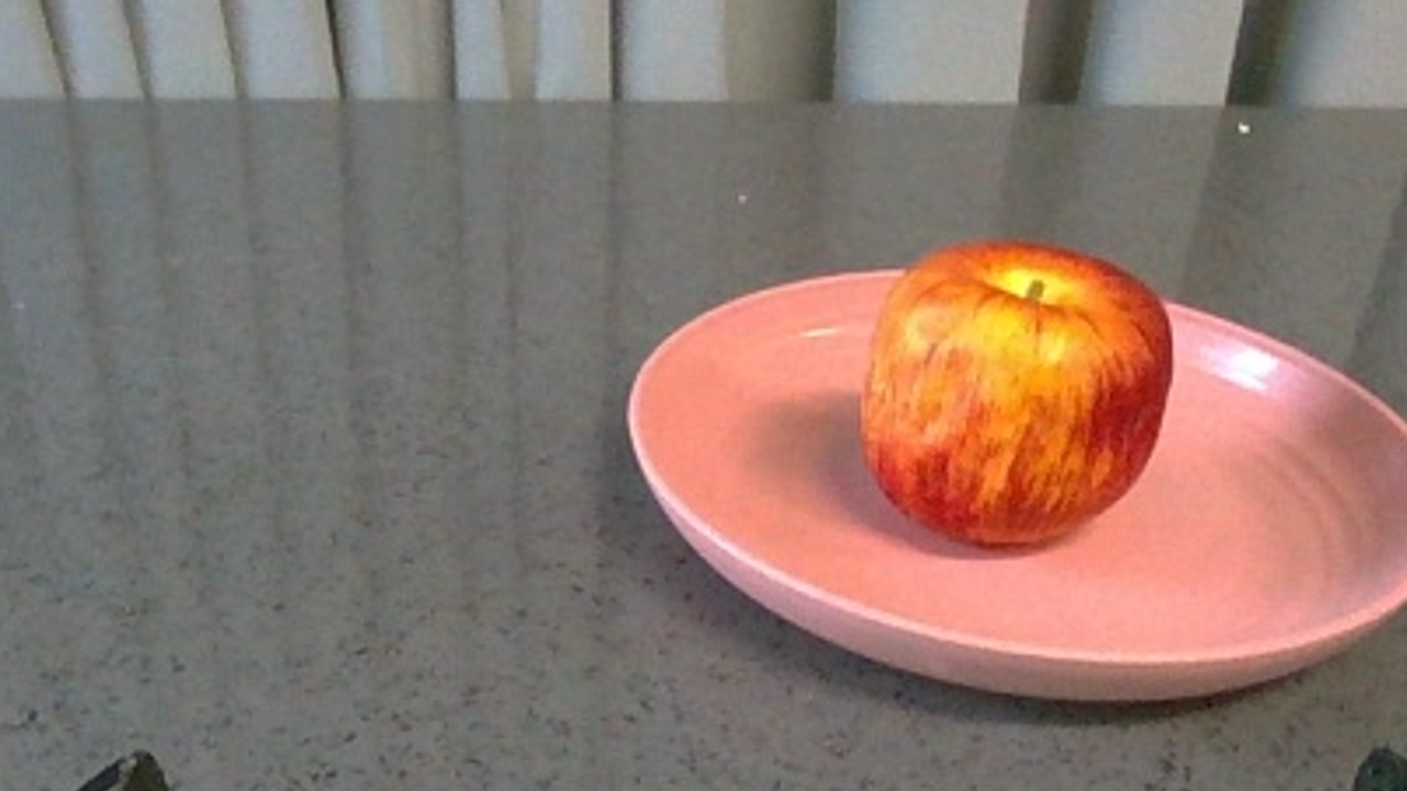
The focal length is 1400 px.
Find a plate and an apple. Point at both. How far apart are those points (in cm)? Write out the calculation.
Plate: pixel (1286, 519), depth ≈ 34.8 cm
Apple: pixel (1020, 355), depth ≈ 30.1 cm
Difference in the image plane ≈ 8.9 cm
Depth difference = 34.8 - 30.1 = 4.7 cm
Distance = sqrt(difference in the image plane^2 + depth difference^2) = sqrt(8.9^2 + 4.7^2) = 10.1 cm
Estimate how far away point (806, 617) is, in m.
0.291
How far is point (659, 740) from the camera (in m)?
0.282
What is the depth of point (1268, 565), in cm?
33.3
